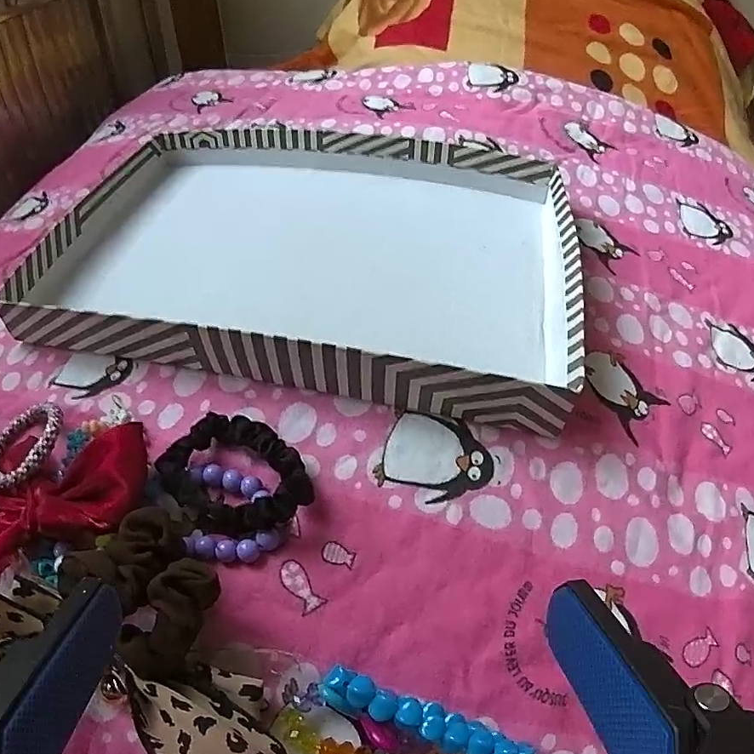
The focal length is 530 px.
**Question:** To centre the leopard-print bow located at (200, 730) in a zoomed-in view, which direction should the image itself be dragged, right or left? Format: JSON
**Answer:** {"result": "right"}

**Question:** If you cut the picture in two and binned the half without the leopard-print bow located at (200, 730), which half, left or right, did you bin? Format: JSON
**Answer:** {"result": "right"}

